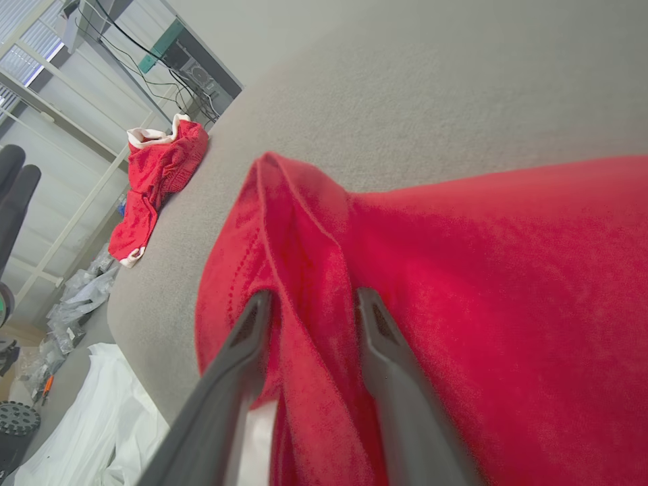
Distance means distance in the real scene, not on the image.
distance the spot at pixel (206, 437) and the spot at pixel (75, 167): 2.595 metres
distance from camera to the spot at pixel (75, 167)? 2.049 metres
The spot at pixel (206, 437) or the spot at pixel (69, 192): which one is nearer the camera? the spot at pixel (206, 437)
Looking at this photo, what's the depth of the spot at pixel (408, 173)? 0.178 metres
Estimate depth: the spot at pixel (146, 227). 0.440 metres
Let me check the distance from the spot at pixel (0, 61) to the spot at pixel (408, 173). 2.566 metres
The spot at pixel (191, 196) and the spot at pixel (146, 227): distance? 0.102 metres
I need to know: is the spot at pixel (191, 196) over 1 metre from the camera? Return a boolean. false
